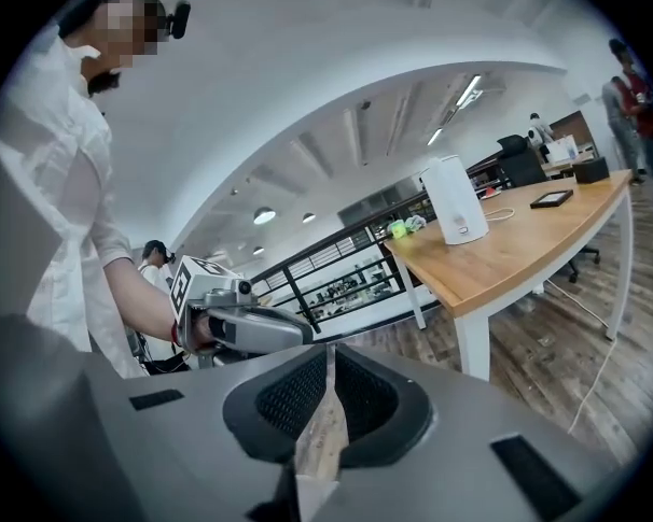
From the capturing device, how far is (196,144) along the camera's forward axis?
1517mm

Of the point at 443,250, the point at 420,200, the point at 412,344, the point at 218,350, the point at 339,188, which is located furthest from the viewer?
the point at 339,188

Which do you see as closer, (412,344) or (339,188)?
(412,344)

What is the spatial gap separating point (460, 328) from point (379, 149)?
607.8 cm

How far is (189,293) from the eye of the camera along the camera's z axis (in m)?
0.15

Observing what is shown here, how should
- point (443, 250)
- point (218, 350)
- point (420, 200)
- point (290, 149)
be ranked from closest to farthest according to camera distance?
point (218, 350)
point (443, 250)
point (420, 200)
point (290, 149)

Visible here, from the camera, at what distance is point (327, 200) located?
5.78 metres

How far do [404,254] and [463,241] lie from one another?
241 mm

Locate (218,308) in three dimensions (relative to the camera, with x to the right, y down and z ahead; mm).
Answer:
(-119, 51, 155)

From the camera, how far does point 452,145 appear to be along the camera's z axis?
4.21m

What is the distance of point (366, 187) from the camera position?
542.0cm

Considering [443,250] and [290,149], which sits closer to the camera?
[443,250]

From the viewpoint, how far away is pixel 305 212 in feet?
19.69

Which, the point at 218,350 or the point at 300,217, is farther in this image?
the point at 300,217

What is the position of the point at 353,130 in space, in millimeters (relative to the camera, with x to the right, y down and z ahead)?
(680, -3283, 3439)

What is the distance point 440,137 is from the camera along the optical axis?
421.6cm

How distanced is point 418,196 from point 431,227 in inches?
23.73

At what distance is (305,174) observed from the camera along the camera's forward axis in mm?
4573

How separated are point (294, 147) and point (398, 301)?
378.0 cm

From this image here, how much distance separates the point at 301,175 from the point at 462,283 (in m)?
5.10

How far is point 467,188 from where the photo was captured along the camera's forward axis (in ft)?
1.10

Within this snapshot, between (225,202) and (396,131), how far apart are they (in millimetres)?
5142

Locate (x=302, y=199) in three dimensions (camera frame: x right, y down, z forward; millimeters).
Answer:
(-912, -2316, 5885)
